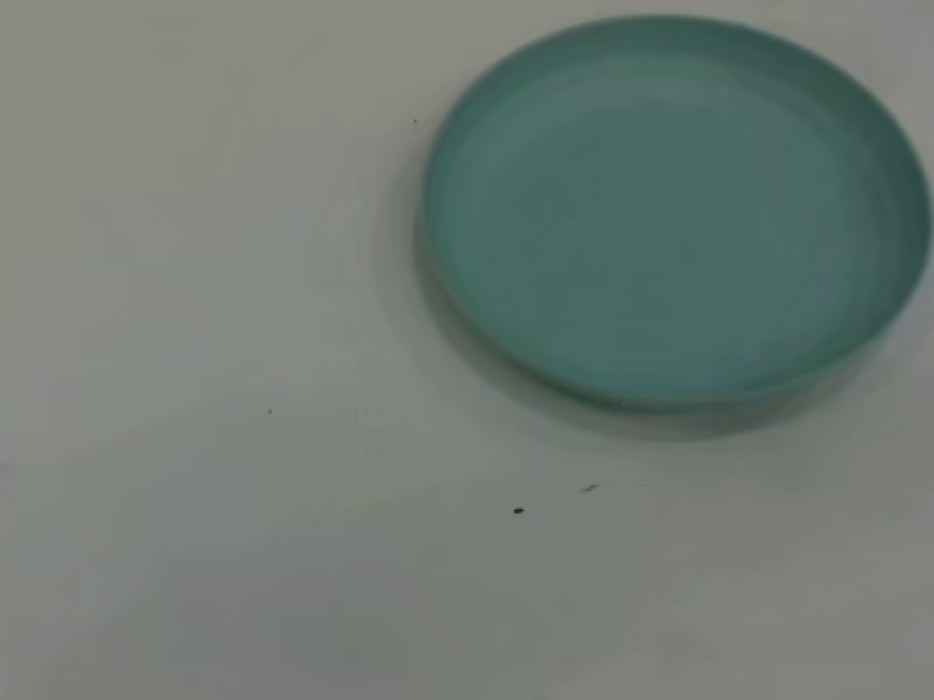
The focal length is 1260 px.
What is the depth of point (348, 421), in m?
0.496
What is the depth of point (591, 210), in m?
0.533
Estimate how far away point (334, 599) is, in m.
0.461
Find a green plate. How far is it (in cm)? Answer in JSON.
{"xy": [674, 212], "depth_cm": 53.1}
